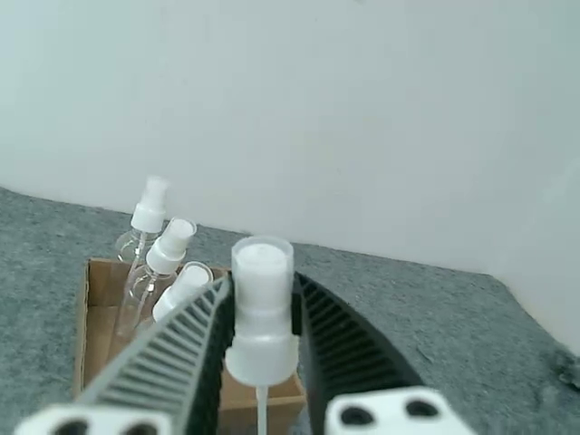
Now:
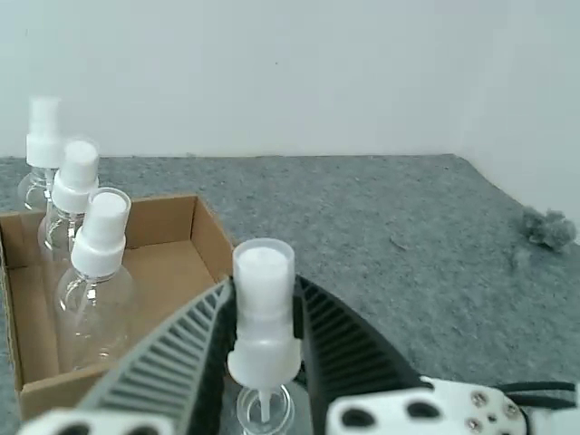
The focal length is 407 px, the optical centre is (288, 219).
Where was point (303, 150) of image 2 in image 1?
[346, 246]
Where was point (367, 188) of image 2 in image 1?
[402, 293]
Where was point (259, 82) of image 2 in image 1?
[319, 182]
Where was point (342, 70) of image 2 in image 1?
[394, 183]
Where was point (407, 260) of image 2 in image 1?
[431, 373]
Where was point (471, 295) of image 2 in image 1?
[492, 423]
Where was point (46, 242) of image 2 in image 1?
[130, 290]
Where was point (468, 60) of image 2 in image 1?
[514, 192]
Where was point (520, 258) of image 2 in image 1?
[547, 395]
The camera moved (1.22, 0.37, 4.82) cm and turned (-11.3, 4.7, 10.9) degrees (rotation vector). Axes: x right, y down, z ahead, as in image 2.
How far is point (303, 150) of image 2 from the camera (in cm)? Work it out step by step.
Same point in image 1: (346, 246)
Lens distortion: small
Without the rotation = (346, 246) rotated by (11.3, -4.7, -10.9) degrees = (309, 158)
Shift in y = 158 - 150 = 8 px, too small to triangulate
Depth by eye ≈ 63.8 cm
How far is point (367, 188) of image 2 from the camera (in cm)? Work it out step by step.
Same point in image 1: (402, 293)
Lens distortion: small
Without the rotation = (402, 293) rotated by (11.3, -4.7, -10.9) degrees = (370, 193)
Shift in y = 193 - 188 = 5 px, too small to triangulate
Depth by eye ≈ 61.3 cm
